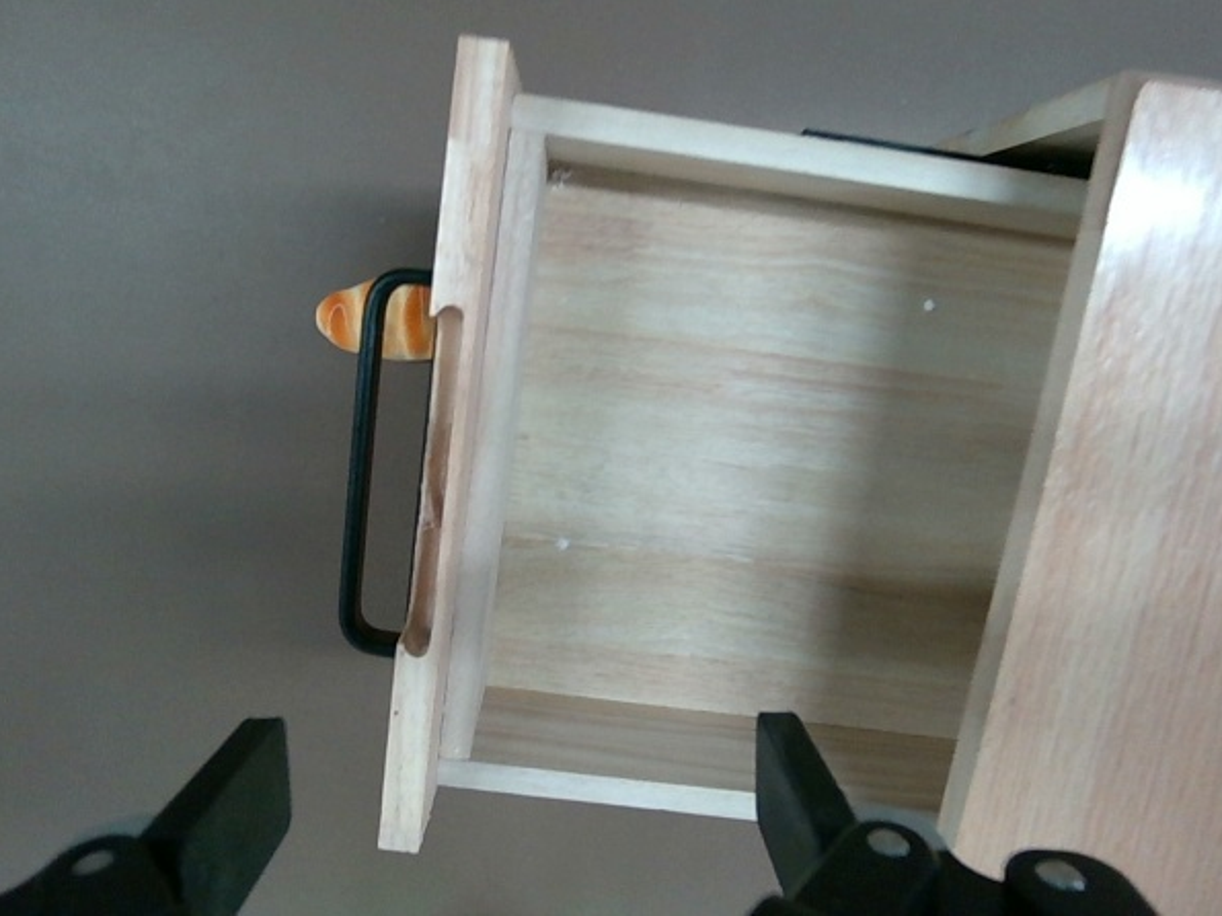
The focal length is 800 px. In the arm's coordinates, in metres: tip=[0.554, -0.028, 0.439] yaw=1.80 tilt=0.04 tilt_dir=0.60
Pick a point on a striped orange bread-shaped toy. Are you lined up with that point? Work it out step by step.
Striped orange bread-shaped toy: pixel (409, 325)
Going straight down, the gripper lands at: (542, 449)
Error right in the picture: about -0.094 m
Error up in the picture: about 0.049 m
Picture right, in the arm's axes = (cos(yaw), sin(yaw)) = (cos(1.80), sin(1.80)) = (-0.227, 0.974)
Picture up, in the arm's axes = (-sin(yaw), cos(yaw)) = (-0.974, -0.227)
Move = error right * picture right + error up * picture up = -0.094 * (-0.227, 0.974) + 0.049 * (-0.974, -0.227) = (-0.026, -0.103) m
Goal = tip + move = (0.554, -0.028) + (-0.026, -0.103) = (0.528, -0.131) m
Distance to move = sqrt((-0.026)^2 + (-0.103)^2) = 0.106 m
Lined up (within 0.02 m)? 0.106 >= 0.02, so no
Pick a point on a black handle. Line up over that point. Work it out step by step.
Black handle: pixel (372, 639)
Going straight down, the gripper lands at: (542, 449)
Error right in the picture: about -0.076 m
Error up in the picture: about -0.074 m
Picture right, in the arm's axes = (cos(yaw), sin(yaw)) = (cos(1.80), sin(1.80)) = (-0.227, 0.974)
Picture up, in the arm's axes = (-sin(yaw), cos(yaw)) = (-0.974, -0.227)
Move = error right * picture right + error up * picture up = -0.076 * (-0.227, 0.974) + (-0.074) * (-0.974, -0.227) = (0.089, -0.057) m
Goal = tip + move = (0.554, -0.028) + (0.089, -0.057) = (0.643, -0.085) m
Distance to move = sqrt(0.089^2 + (-0.057)^2) = 0.106 m
Already lined up (within 0.02 m)? 0.106 >= 0.02, so no
